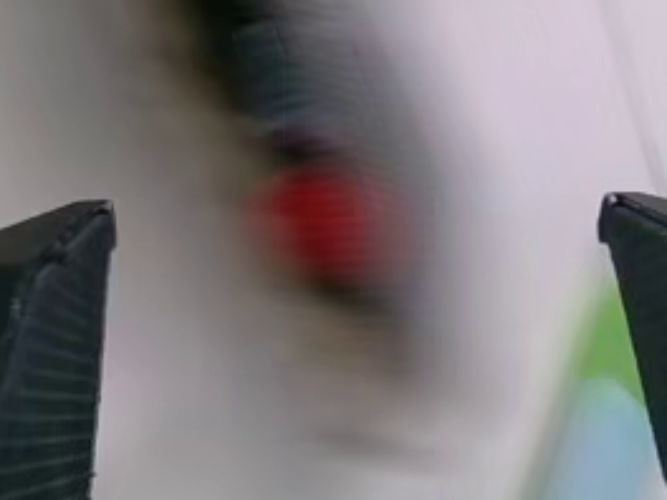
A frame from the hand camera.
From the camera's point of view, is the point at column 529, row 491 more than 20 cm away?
yes
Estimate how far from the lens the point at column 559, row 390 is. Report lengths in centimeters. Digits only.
26.3
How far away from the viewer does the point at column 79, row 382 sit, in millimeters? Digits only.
83
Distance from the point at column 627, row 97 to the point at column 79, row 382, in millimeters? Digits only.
295
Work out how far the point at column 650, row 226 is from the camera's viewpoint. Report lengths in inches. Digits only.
3.7
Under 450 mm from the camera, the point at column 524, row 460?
yes
